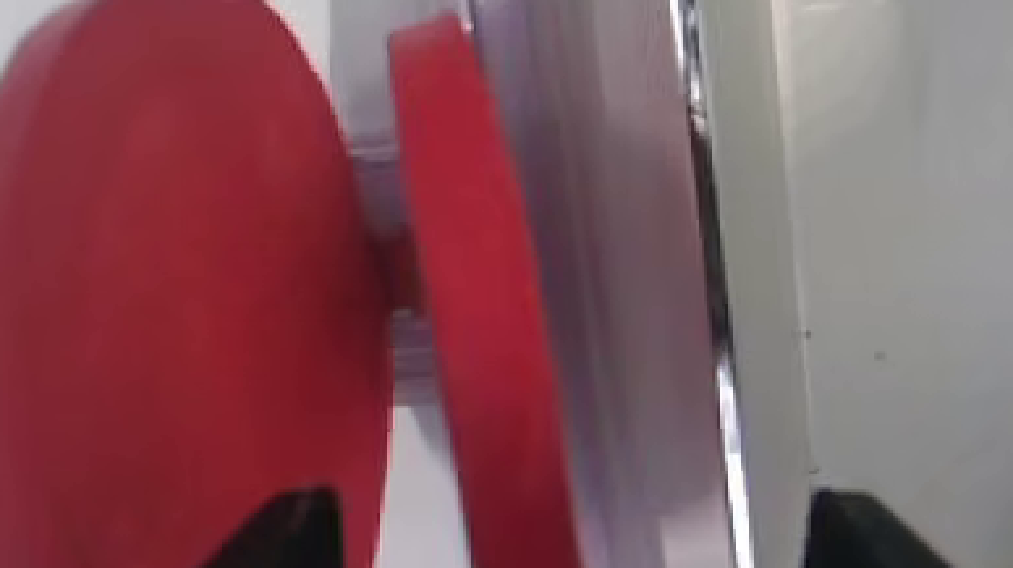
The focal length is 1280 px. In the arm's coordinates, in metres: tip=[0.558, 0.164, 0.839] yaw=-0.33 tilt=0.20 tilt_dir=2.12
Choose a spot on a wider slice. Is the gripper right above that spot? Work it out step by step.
Wider slice: pixel (153, 383)
Spot straight below the gripper: (572, 542)
Gap right in the picture ≈ -0.036 m
Gap up in the picture ≈ 0.017 m
Picture right, in the arm's axes = (cos(yaw), sin(yaw)) = (cos(-0.33), sin(-0.33)) = (0.946, -0.324)
Picture up, in the arm's axes = (-sin(yaw), cos(yaw)) = (0.324, 0.946)
Move = gap right · picture right + gap up · picture up = -0.036 · (0.946, -0.324) + 0.017 · (0.324, 0.946) = (-0.029, 0.028) m
Goal = tip + move = (0.558, 0.164) + (-0.029, 0.028) = (0.529, 0.192) m
Length of the move = √((-0.029)² + 0.028²) = 0.040 m
Lined up (within 0.02 m)? 0.040 ≥ 0.02, so no
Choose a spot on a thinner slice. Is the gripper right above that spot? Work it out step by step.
Thinner slice: pixel (493, 461)
Spot straight below the gripper: (572, 542)
Gap right in the picture ≈ -0.004 m
Gap up in the picture ≈ 0.017 m
Picture right, in the arm's axes = (cos(yaw), sin(yaw)) = (cos(-0.33), sin(-0.33)) = (0.946, -0.324)
Picture up, in the arm's axes = (-sin(yaw), cos(yaw)) = (0.324, 0.946)
Move = gap right · picture right + gap up · picture up = -0.004 · (0.946, -0.324) + 0.017 · (0.324, 0.946) = (0.002, 0.017) m
Goal = tip + move = (0.558, 0.164) + (0.002, 0.017) = (0.560, 0.181) m
Length of the move = √(0.002² + 0.017²) = 0.017 m
Lined up (within 0.02 m)? 0.017 < 0.02, so yes
